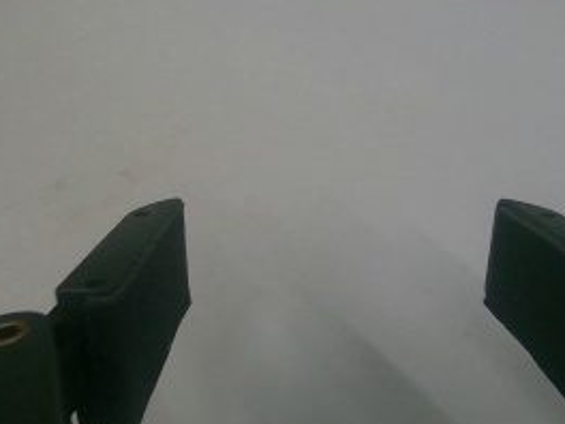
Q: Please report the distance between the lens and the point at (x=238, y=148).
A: 17.8 centimetres
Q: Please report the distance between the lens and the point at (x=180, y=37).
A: 22.8 centimetres
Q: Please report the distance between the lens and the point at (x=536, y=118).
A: 19.0 centimetres
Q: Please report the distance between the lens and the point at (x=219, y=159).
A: 17.4 centimetres
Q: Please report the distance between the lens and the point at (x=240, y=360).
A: 12.6 centimetres
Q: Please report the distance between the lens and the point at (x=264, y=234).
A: 15.3 centimetres
